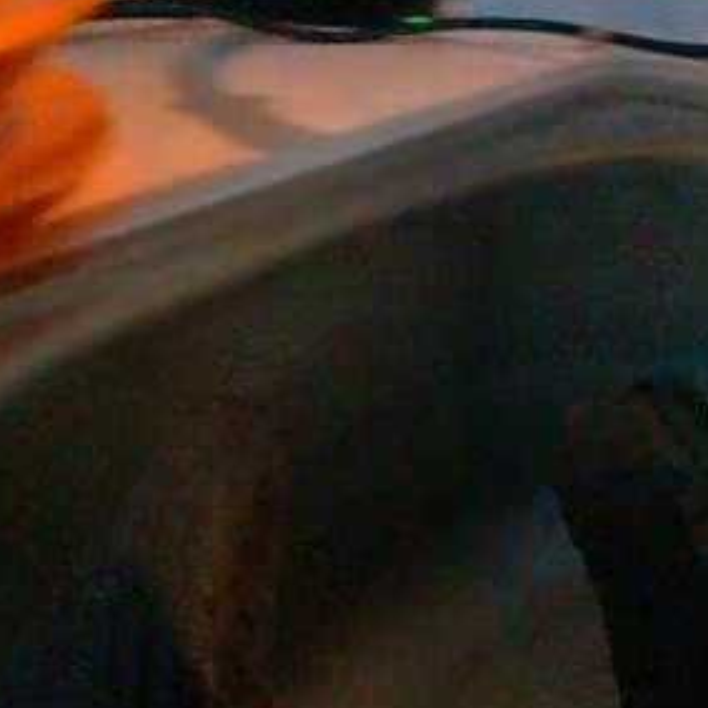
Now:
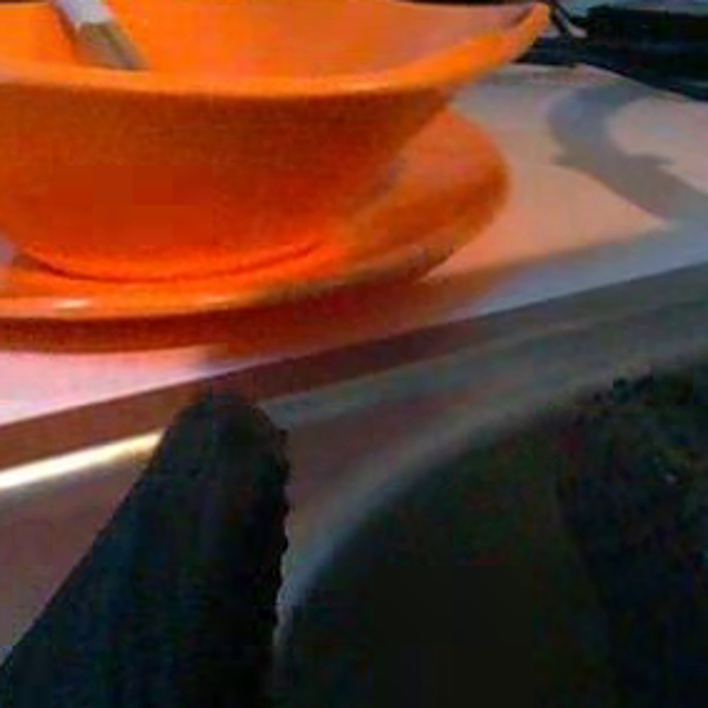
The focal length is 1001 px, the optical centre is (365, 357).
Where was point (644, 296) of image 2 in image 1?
[228, 214]
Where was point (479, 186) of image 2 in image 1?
[82, 137]
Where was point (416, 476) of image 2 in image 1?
[27, 381]
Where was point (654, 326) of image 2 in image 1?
[234, 238]
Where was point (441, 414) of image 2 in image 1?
[47, 329]
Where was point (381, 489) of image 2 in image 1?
out of view
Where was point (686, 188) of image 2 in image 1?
[281, 121]
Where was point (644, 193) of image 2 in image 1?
[244, 129]
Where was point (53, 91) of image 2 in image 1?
out of view
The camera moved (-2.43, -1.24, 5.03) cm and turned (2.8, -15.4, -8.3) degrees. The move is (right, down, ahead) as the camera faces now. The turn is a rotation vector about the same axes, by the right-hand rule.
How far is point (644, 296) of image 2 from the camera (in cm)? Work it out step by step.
In image 1: (228, 214)
Lens distortion: small
Corrected for the turn = (228, 214) rotated by (-2.8, 15.4, 8.3) degrees = (516, 265)
Shift in x = 516 − 644 = -128 px
Pixels from centre = 516 − 365 = 151 px
Depth = (focal length × move right − pixels from centre × move ahead) ÷ shift = (1001 × (-2.43) − 151 × 5.03) ÷ (-128) = (-2432.43 − 759.53) ÷ (-128) = -3191.96 ÷ (-128) = 24.9 cm
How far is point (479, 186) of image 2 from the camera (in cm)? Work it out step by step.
In image 1: (82, 137)
Lens distortion: small
Corrected for the turn = (82, 137) rotated by (-2.8, 15.4, 8.3) degrees = (388, 177)
Shift in x = 388 − 479 = -91 px
Pixels from centre = 388 − 365 = 23 px
Depth = (focal length × move right − pixels from centre × move ahead) ÷ shift = (1001 × (-2.43) − 23 × 5.03) ÷ (-91) = (-2432.43 − 115.69) ÷ (-91) = -2548.12 ÷ (-91) = 28.0 cm
